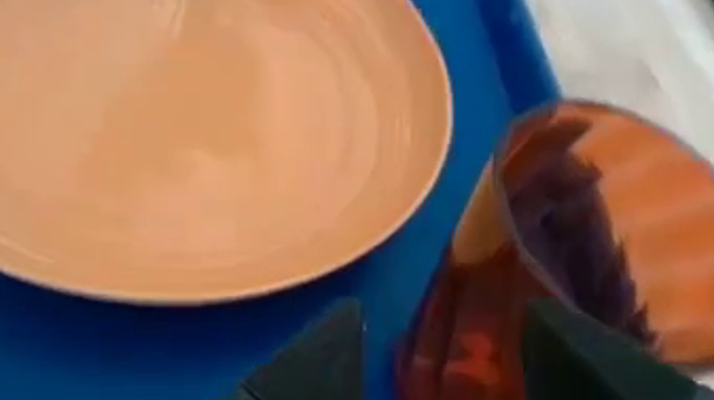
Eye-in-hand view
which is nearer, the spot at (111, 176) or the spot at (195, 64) It's the spot at (111, 176).
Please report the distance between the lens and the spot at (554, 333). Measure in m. About 0.089 m.
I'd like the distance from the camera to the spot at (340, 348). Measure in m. 0.084 m, roughly.
